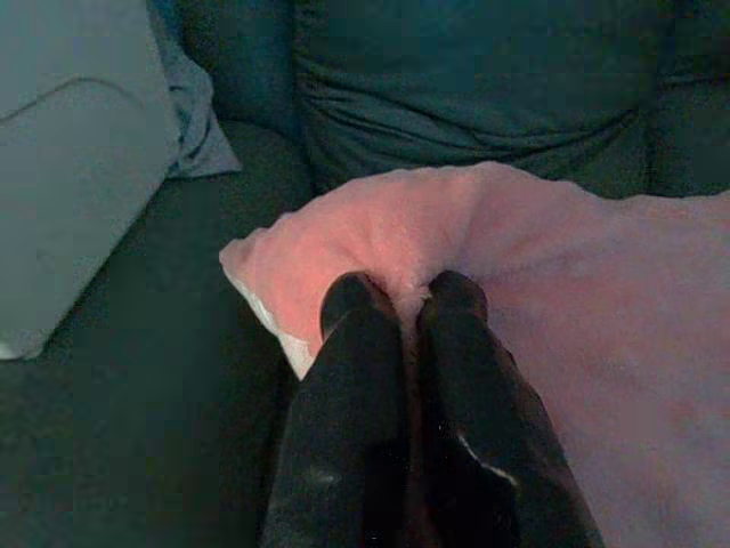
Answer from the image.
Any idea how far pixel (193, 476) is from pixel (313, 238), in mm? 244 mm
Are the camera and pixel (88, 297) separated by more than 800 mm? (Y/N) N
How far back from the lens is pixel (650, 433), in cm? 9.2 cm
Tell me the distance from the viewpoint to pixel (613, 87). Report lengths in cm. 62.5 cm
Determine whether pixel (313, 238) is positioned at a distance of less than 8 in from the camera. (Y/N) Y
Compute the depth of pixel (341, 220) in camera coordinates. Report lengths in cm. 11.5 cm
